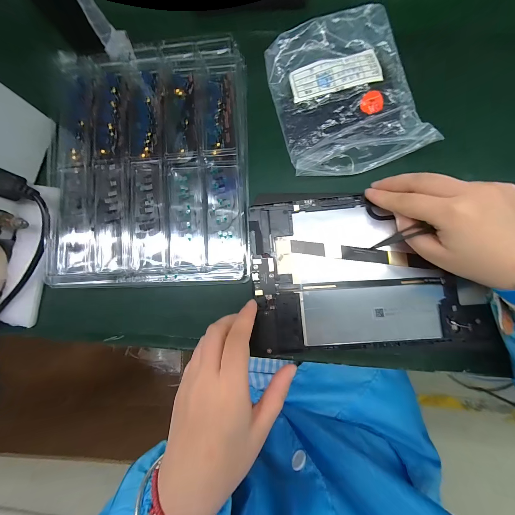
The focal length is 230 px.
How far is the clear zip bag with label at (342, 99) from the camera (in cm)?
24.6
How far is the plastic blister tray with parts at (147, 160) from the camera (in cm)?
25.2
